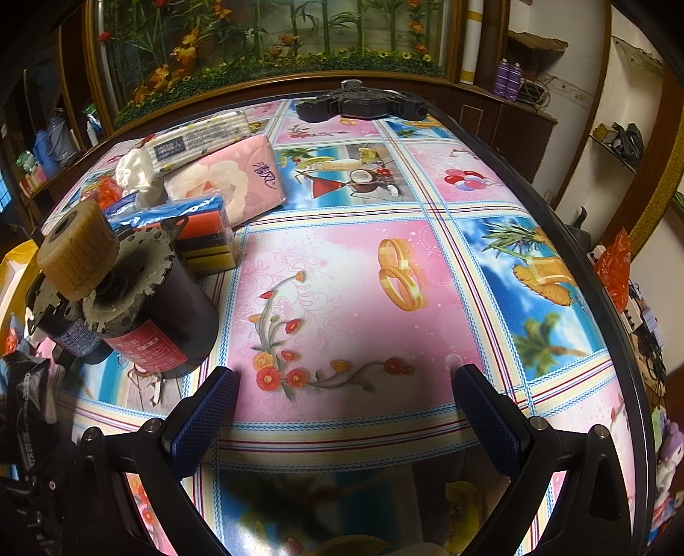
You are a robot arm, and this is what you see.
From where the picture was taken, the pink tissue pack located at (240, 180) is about 148 millimetres away.
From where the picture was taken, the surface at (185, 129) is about 112 millimetres away.
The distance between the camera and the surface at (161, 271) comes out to 81 millimetres.
